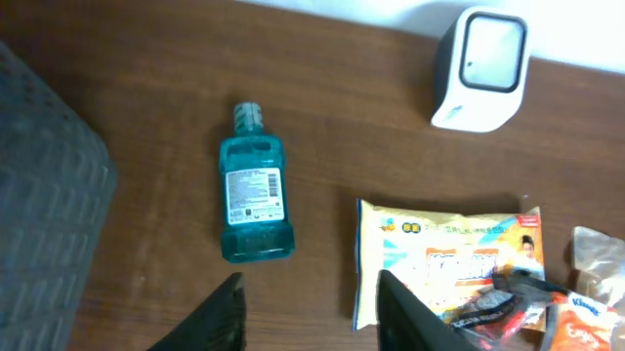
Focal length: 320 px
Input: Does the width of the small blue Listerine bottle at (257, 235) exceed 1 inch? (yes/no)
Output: Yes
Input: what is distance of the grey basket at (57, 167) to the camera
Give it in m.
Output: 0.242 metres
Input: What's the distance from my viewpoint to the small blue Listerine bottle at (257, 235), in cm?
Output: 32.3 centimetres
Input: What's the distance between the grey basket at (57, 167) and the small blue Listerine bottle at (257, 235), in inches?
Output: 6.9 inches
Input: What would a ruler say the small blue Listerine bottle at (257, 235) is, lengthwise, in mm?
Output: 172 millimetres
